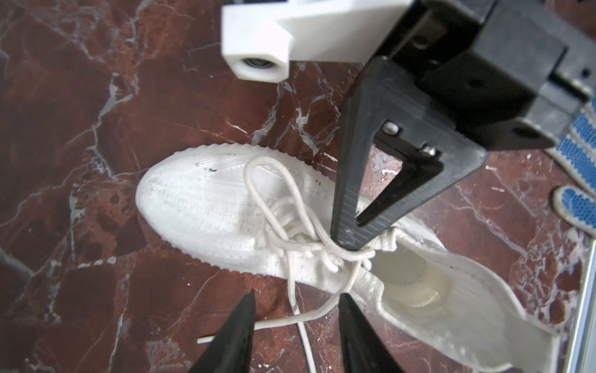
### which one is more distant point [357, 323] or point [55, 254]
Point [55, 254]

### Depth to point [400, 116], please.
0.095 m

### Which is closer to the camera if you compare point [533, 331] and point [140, 114]?
Point [533, 331]

### I'd like the distance from the camera to point [496, 49].
0.067 m

### From where this photo was taken, how far away is point [501, 126]?
0.079 m

### how far point [140, 114] from point [400, 116]
0.196 m

